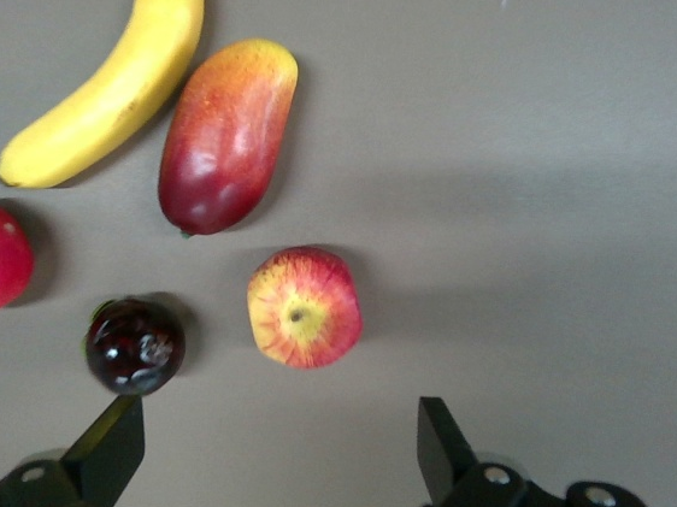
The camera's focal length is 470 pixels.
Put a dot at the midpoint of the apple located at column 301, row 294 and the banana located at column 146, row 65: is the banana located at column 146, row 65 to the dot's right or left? left
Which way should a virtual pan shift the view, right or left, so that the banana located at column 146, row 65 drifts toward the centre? left
